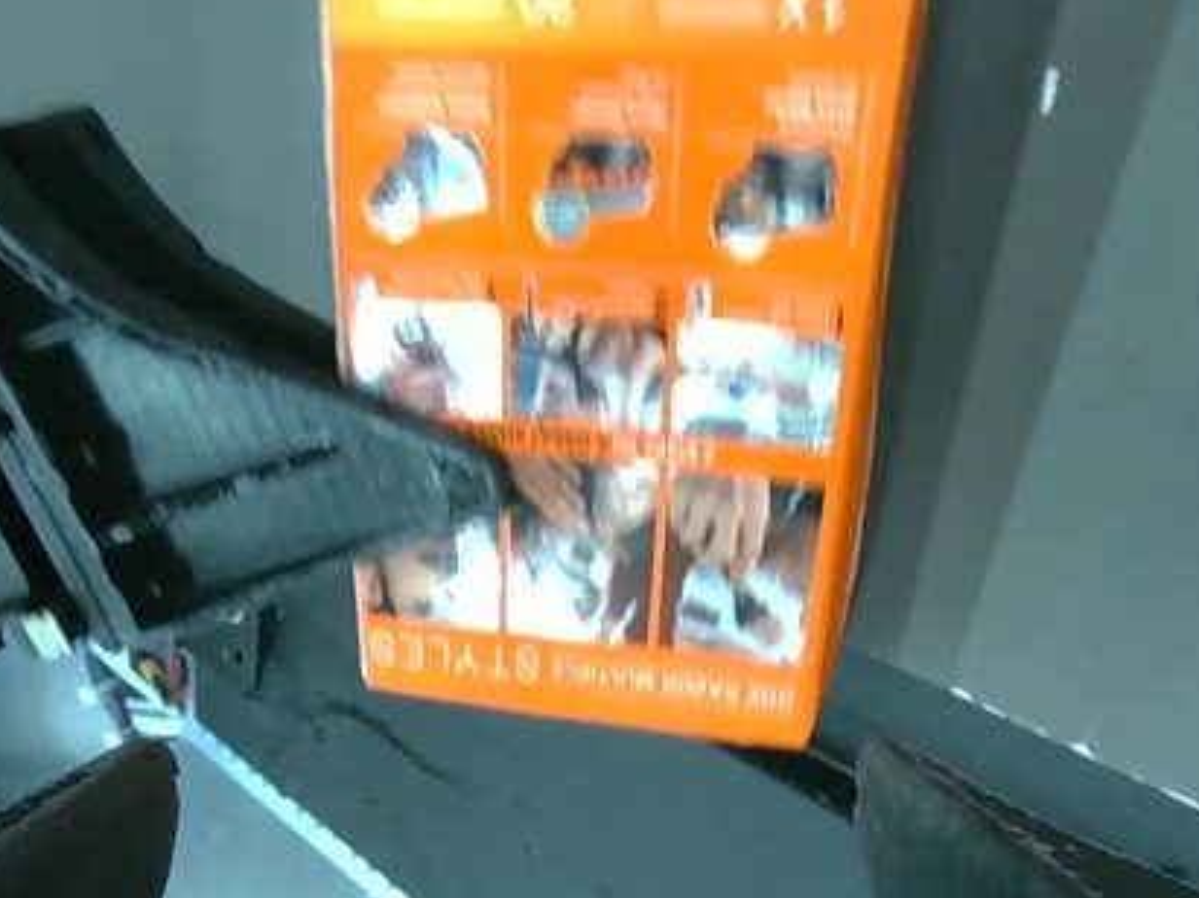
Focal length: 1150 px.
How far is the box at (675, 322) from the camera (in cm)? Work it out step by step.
Real size ≈ 10.0 cm
Endpoints: (339, 322), (876, 322)
Size in pixels = 876 - 339 = 537 px
Depth = focal length · real size / size in pixels = 1150 · 10.0 / 537 = 21.4 cm
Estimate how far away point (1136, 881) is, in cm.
9.6
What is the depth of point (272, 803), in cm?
44.2
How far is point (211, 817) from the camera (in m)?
0.482
